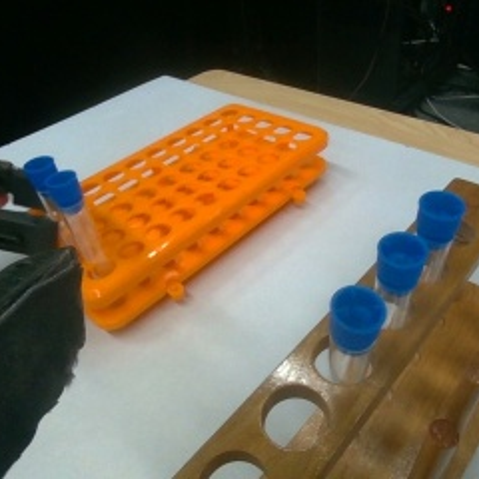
Left/right direction to push the orange rack at (186, 194) to the test tube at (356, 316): right.
toward the test tube, the camera-relative depth direction for the orange rack at (186, 194): closer
The orange rack at (186, 194) is the target; the vertical direction the test tube needs to travel in the image is up.
